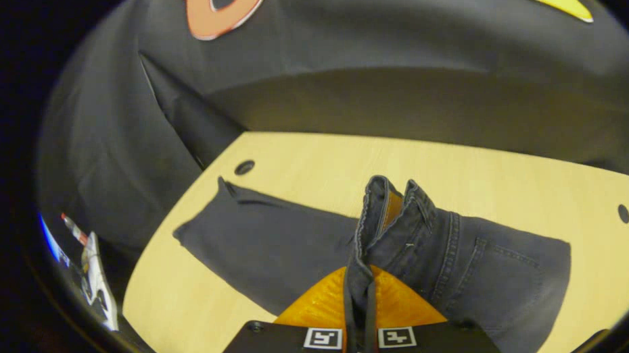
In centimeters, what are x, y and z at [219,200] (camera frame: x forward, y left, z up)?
(39.0, 18.5, -4.9)

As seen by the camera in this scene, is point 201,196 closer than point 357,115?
No

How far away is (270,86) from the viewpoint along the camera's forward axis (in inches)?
15.51

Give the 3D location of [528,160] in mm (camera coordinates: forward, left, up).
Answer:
(252, -385, 38)

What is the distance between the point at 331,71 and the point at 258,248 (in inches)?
12.74

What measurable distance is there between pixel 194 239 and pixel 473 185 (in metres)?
0.47

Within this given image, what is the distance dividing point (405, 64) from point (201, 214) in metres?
0.45

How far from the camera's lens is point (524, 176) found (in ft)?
0.77

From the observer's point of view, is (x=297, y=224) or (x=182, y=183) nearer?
(x=297, y=224)

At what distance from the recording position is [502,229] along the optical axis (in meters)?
0.16

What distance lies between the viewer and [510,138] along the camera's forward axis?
253 mm

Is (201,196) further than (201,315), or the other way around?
(201,196)

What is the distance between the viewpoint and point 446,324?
0.05 metres

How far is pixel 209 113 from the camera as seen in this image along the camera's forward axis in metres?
0.57

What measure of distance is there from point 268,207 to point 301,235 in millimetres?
87

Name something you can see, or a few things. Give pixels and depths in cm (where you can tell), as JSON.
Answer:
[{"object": "waistband", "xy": [389, 215]}, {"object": "wooden table", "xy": [464, 175], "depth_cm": 28.4}]

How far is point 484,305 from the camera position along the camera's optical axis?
0.370 ft

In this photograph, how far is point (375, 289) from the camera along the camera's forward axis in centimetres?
9.6
